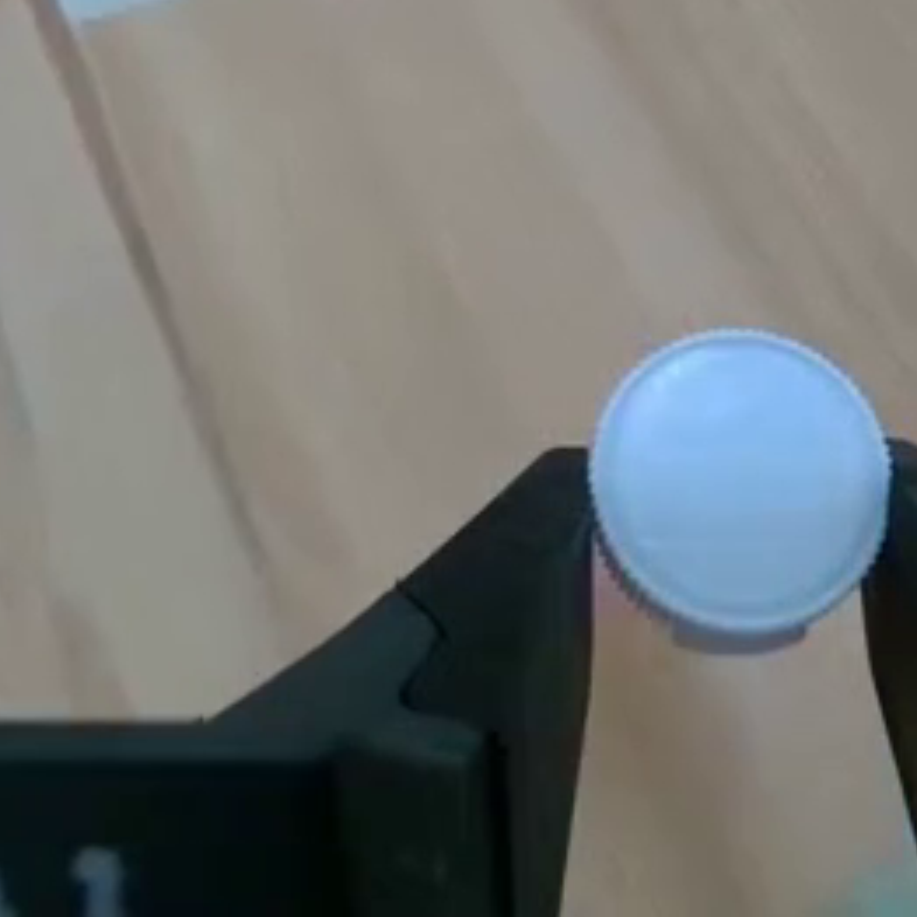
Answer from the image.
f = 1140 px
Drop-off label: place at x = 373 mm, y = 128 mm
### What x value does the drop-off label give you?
373 mm

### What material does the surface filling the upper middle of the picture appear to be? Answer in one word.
Wood

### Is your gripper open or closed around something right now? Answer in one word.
Closed

### For a two-finger grasp, how wide is the object @ [740, 481]?
Somewhere near 2.5 centimeters.

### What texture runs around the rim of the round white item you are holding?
Fine ridges

### what is distance of the object @ [740, 481] to the camera
9.5 centimeters.

